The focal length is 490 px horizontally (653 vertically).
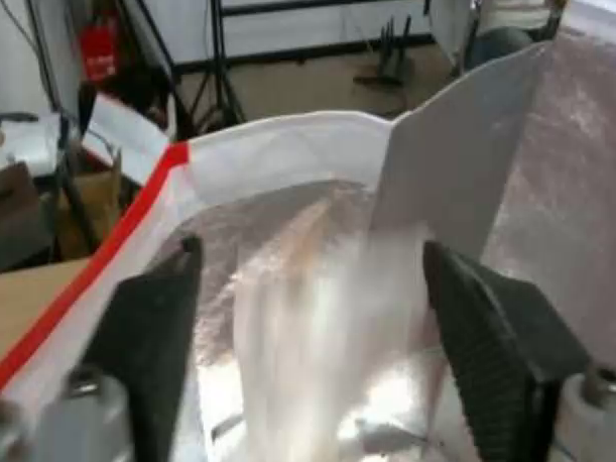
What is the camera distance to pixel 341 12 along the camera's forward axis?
2.854 meters

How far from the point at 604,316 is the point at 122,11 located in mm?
2527

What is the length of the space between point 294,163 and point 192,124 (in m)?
2.121

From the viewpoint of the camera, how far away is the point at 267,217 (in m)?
0.235

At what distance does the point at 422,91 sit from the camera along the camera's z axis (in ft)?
8.989

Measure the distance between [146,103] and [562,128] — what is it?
225.2 centimetres

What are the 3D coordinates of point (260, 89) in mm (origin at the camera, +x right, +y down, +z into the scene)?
(-261, -574, 2688)

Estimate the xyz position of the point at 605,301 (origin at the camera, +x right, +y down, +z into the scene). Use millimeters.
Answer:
(156, 28, 264)

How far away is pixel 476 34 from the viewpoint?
1.710m

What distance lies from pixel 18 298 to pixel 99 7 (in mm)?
2281

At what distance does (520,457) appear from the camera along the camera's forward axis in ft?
0.284

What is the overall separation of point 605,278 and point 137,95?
7.527 feet

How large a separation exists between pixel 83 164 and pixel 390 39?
75.35 inches

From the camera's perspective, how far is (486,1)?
1671 mm

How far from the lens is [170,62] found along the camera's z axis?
267.0 cm

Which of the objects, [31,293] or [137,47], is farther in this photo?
[137,47]

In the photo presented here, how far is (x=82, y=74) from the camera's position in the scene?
2.251m

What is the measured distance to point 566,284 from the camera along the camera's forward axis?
10.90 inches

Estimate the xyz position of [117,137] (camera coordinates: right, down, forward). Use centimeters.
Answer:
(-65.2, -24.0, 166.1)
